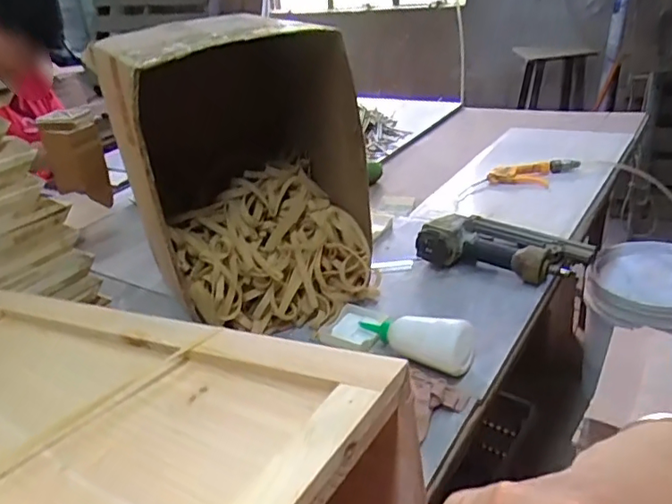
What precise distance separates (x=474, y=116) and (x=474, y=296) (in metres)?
0.916

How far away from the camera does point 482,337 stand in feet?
2.312

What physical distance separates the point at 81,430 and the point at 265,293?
45.2cm

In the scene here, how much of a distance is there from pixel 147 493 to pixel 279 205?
1.807 ft

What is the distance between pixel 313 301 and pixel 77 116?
668mm

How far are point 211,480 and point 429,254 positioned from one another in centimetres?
63.6

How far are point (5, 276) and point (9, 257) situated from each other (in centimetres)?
2.1

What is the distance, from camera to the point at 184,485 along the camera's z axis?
0.915ft

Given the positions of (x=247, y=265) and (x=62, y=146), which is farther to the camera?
(x=62, y=146)

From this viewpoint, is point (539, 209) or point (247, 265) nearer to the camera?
point (247, 265)

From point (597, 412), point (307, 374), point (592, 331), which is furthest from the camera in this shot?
point (592, 331)

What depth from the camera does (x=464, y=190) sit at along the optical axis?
114.2 centimetres

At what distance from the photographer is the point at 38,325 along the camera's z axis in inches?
18.60

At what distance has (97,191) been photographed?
119.9 cm

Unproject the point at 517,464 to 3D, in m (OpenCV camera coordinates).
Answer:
(0.383, 0.448, 1.179)

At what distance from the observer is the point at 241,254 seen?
760mm

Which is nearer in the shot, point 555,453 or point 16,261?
point 16,261

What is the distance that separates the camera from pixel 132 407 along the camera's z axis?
0.349 meters

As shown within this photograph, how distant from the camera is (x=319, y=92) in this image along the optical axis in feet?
2.349

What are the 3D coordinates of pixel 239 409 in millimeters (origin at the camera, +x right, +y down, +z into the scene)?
(-56, 92, 326)

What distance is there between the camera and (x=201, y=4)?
2623 millimetres

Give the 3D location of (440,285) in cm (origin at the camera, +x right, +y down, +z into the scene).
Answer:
(15.7, 5.0, 84.1)

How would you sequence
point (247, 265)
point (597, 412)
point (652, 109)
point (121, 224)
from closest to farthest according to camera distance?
point (597, 412), point (247, 265), point (121, 224), point (652, 109)
